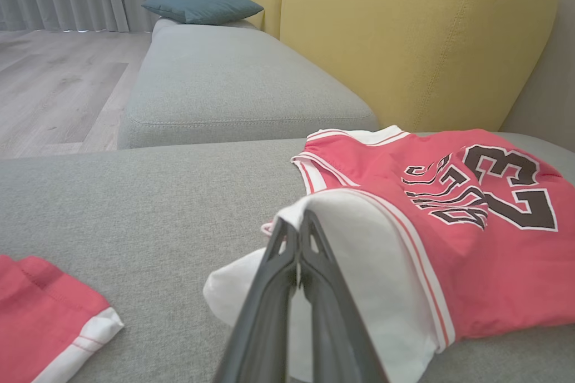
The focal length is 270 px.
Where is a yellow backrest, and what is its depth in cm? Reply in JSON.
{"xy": [431, 45], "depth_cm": 53.7}
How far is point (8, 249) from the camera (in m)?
0.191
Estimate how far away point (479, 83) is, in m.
0.572
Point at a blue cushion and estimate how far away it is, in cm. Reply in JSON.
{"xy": [197, 6], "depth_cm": 131.4}
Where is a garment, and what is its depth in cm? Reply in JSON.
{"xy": [28, 321], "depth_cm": 14.9}
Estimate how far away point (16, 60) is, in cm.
177.0
